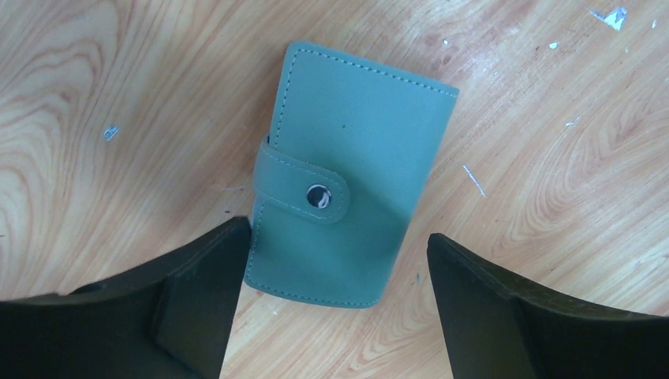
Checking: how far is the point at (95, 44) from my camera right now?
Answer:
Approximately 137mm.
is the point at (91, 185) closer than 300mm to the camera
(yes/no)
Answer:
Yes.
What depth would a depth sensor at the camera report for the point at (448, 286)?
Answer:
Approximately 120mm.
how far away is the point at (222, 320) from the camera in this shot
Answer:
Approximately 116mm.
Which has more distance from the camera: the point at (534, 219) or the point at (296, 189)?
Answer:
The point at (534, 219).
How far away from the viewer does the point at (356, 110) sit?
Answer:
Approximately 124mm.
